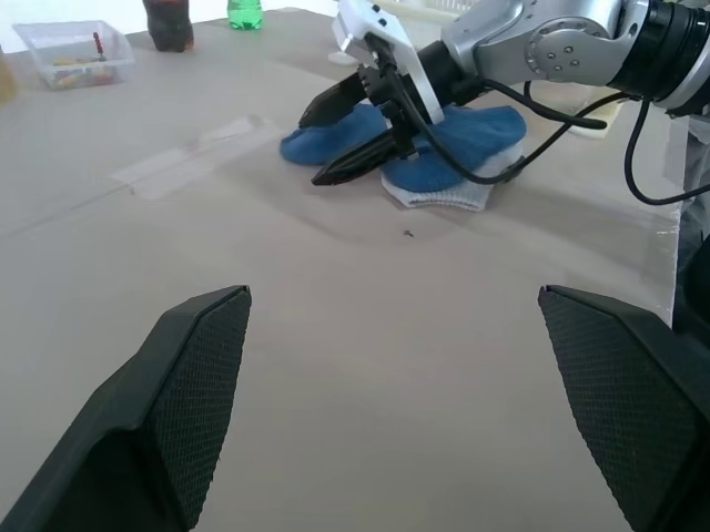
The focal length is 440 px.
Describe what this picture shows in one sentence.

A silver and black robot arm reaches over blue and white fabric on a covered table, with a clear plastic container and bottles in the background and two black gripper fingers in the foreground.

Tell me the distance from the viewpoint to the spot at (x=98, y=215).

about 0.310 m

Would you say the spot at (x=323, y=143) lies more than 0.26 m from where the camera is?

yep

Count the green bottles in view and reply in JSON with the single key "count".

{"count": 1}

